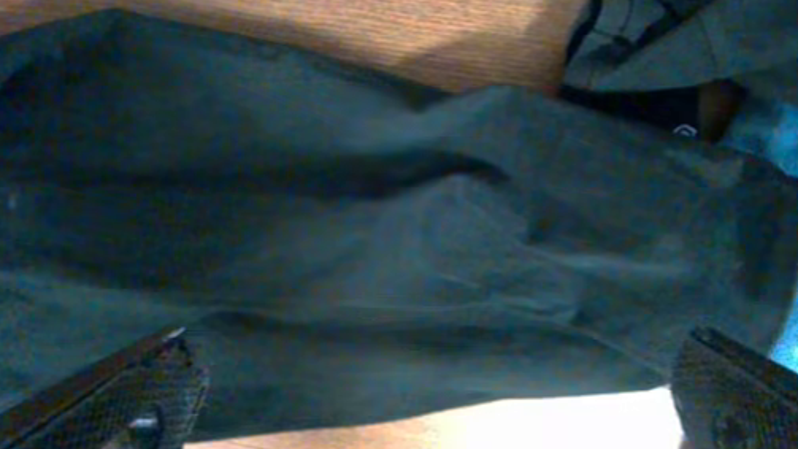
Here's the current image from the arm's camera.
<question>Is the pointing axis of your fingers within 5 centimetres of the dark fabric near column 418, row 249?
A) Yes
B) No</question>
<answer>B) No</answer>
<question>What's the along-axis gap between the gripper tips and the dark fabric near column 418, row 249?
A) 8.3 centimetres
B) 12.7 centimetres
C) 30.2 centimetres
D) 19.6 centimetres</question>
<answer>D) 19.6 centimetres</answer>
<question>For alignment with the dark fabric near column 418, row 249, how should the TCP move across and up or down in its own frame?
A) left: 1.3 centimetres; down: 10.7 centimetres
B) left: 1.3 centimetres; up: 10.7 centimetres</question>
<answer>A) left: 1.3 centimetres; down: 10.7 centimetres</answer>
